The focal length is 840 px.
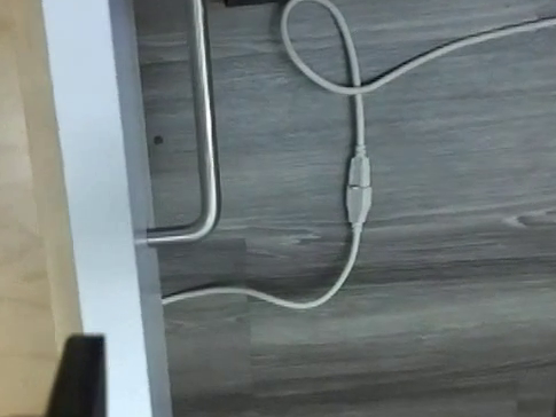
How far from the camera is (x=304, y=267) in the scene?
3.796ft

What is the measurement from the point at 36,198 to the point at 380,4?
810 mm

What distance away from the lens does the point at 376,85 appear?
1108 millimetres

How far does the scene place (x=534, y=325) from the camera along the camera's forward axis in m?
1.22

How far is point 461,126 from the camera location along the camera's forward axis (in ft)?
3.74

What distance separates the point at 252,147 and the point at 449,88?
260mm

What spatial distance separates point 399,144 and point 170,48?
12.68 inches

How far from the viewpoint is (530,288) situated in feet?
3.95

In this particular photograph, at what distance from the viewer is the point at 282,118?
3.646 feet

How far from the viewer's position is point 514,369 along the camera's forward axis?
1.23 m

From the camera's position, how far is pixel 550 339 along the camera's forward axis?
4.028 ft

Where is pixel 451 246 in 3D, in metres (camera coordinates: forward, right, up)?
(1.176, 0.230, -0.054)

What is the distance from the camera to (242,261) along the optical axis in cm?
114.8

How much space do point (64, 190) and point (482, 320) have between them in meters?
1.03

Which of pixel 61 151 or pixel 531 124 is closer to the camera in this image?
pixel 61 151

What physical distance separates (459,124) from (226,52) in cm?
31.6

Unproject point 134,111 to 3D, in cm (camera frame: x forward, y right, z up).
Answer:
(26.5, -4.6, 3.1)

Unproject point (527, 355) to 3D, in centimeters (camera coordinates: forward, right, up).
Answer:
(122.9, 34.8, -21.0)

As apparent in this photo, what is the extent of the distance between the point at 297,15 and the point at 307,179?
0.21 m

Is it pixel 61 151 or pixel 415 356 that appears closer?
pixel 61 151
